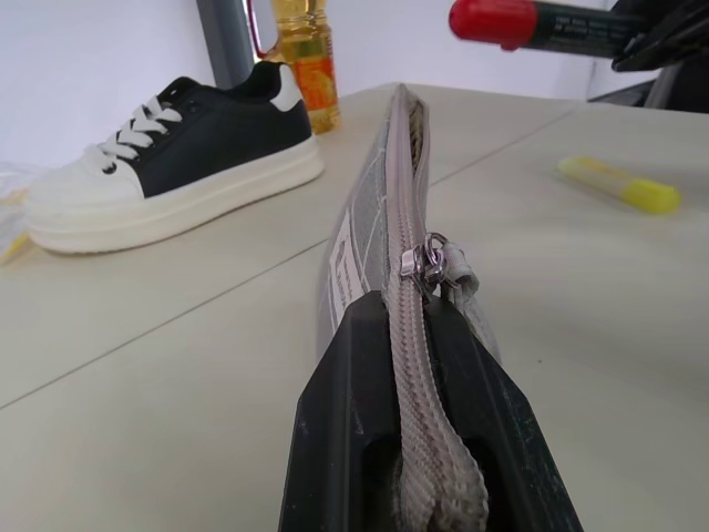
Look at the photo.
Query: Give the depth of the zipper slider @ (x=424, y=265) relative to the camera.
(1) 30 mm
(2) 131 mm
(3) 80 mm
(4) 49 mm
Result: 3
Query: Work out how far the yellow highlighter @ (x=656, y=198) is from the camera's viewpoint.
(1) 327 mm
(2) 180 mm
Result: 1
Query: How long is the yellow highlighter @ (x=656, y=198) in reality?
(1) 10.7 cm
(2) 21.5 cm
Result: 1
